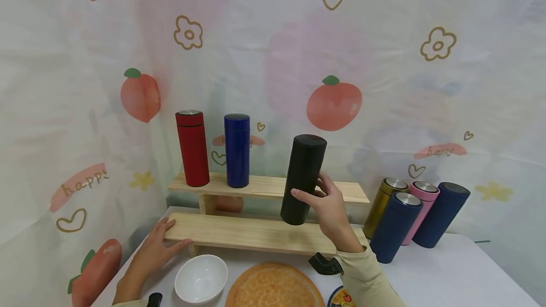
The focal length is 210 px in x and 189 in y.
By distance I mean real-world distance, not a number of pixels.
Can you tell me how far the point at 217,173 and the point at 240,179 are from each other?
11.5cm

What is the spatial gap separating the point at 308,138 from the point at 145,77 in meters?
0.51

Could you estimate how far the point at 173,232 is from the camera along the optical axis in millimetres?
545

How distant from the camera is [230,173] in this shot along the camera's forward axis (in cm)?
56.5

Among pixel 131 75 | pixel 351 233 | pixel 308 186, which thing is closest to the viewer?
pixel 351 233

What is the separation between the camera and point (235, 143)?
0.52 meters

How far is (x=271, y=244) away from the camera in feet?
1.71

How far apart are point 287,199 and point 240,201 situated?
0.955 feet

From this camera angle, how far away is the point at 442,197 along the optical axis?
0.53m

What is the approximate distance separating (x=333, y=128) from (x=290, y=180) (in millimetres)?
265

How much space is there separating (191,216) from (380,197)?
53.8 centimetres

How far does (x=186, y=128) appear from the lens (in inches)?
19.95

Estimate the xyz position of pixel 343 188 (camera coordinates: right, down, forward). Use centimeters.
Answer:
(23.1, 11.1, 59.4)

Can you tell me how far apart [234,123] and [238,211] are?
38.3 centimetres

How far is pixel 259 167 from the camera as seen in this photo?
2.165 feet

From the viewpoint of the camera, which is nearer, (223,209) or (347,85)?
(347,85)

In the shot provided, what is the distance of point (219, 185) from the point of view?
1.917ft

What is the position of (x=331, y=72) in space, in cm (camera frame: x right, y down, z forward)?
(17.4, -22.8, 51.8)

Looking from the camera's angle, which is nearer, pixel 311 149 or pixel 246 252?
pixel 311 149

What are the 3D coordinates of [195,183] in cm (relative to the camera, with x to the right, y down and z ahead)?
(-19.0, 9.1, 57.5)

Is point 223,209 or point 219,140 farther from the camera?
point 223,209

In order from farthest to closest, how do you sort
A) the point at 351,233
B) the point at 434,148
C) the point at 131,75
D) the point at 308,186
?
the point at 434,148 > the point at 131,75 > the point at 308,186 > the point at 351,233

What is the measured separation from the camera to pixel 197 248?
593 mm
